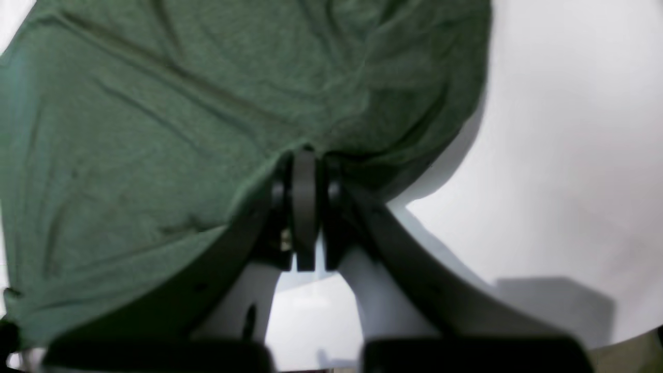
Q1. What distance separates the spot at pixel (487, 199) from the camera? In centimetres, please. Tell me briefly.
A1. Roughly 16.5 cm.

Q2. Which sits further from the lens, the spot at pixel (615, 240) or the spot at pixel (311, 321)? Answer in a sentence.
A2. It would be the spot at pixel (311, 321).

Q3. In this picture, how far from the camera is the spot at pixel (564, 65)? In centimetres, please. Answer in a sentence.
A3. It's roughly 15.3 cm from the lens.

